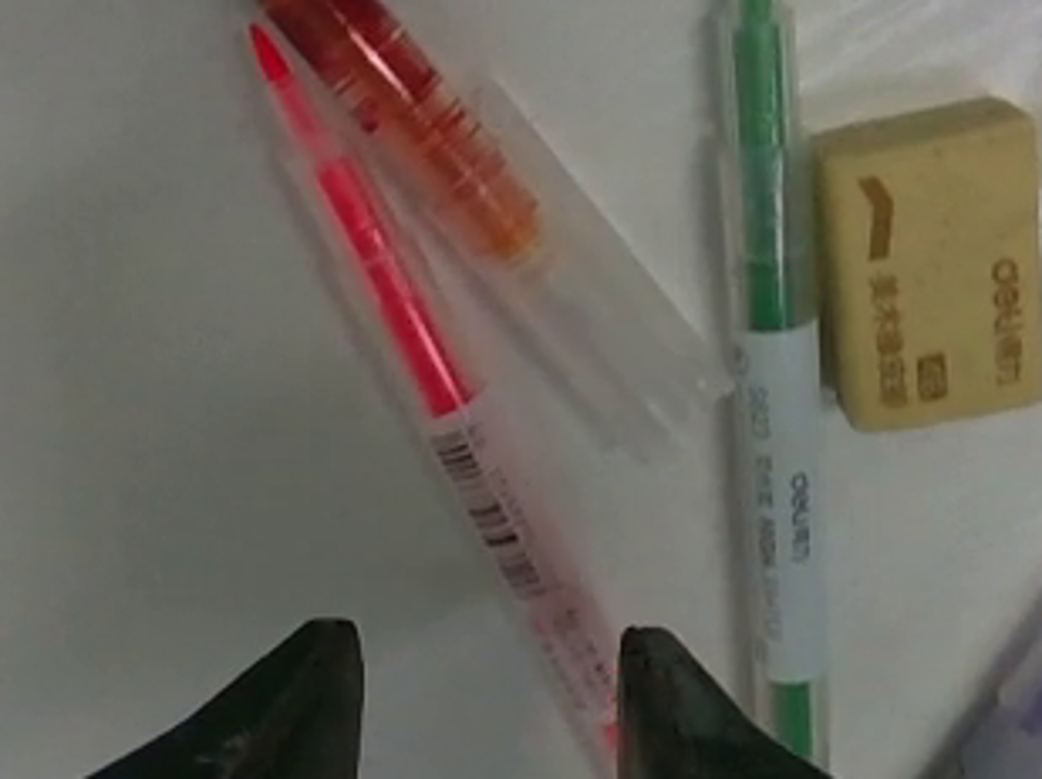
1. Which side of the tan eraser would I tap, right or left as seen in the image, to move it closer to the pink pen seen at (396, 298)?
right
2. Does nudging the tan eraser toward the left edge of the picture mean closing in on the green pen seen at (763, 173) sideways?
yes
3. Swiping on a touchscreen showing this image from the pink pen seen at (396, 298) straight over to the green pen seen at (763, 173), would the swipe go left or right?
right
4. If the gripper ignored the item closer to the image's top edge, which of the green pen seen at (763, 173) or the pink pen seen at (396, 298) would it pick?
the pink pen
